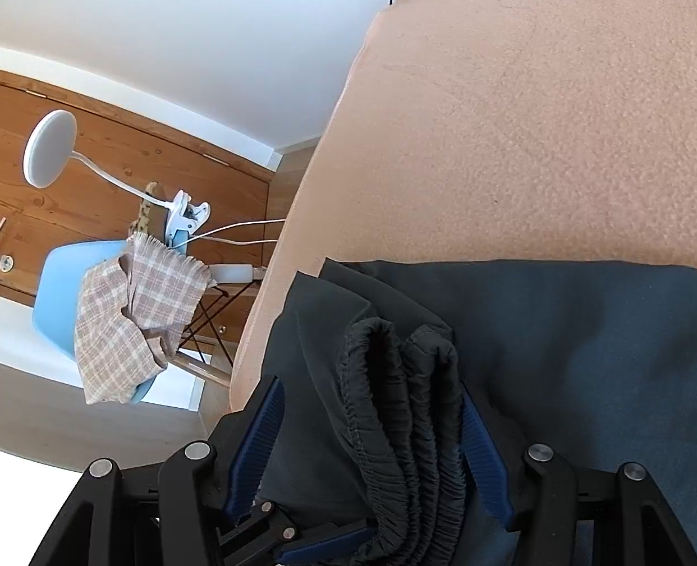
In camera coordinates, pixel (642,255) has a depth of 3.4 in.
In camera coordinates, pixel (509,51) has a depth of 6.2 in.
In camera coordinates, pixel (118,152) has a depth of 44.9 in.
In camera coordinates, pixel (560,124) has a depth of 4.9 in.
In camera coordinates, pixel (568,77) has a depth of 4.8 in.
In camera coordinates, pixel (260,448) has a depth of 3.4 in.
